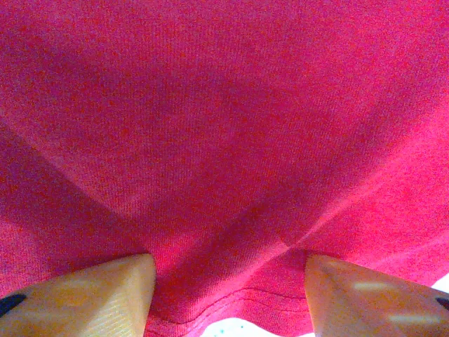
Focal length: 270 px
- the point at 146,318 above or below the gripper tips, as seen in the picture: below
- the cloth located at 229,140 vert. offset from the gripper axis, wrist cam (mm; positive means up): 46
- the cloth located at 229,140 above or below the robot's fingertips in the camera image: above
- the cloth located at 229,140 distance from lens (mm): 74
